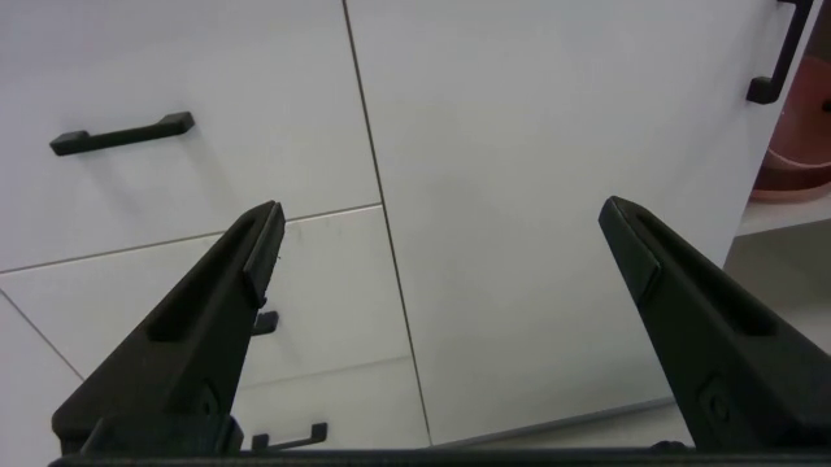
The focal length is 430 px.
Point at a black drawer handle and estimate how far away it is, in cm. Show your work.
Pixel: (73, 143)
Edges: (51, 146), (193, 121)
Size in pixels = √((193 - 51)² + (146 - 121)²) = 144 px
Real size ≈ 10.5 cm
Distance = focal length × real size / size in pixels = 430 × 10.5 / 144 = 31.4 cm
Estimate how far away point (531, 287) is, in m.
0.493
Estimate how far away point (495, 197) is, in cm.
42.0
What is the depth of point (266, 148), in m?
0.363
